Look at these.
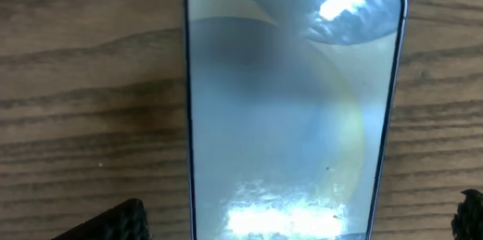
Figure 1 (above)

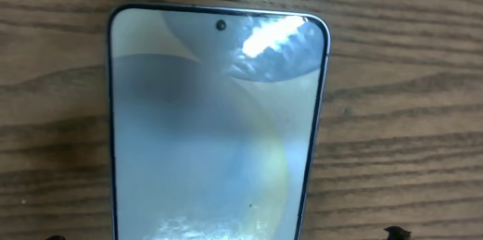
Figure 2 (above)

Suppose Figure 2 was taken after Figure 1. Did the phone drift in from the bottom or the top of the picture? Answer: The top.
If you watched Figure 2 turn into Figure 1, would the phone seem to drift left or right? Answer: Right.
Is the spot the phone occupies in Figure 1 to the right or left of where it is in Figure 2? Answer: Right.
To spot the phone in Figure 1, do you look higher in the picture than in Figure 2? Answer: Yes.
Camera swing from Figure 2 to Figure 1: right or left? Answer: Left.
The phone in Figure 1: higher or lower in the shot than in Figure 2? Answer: Higher.
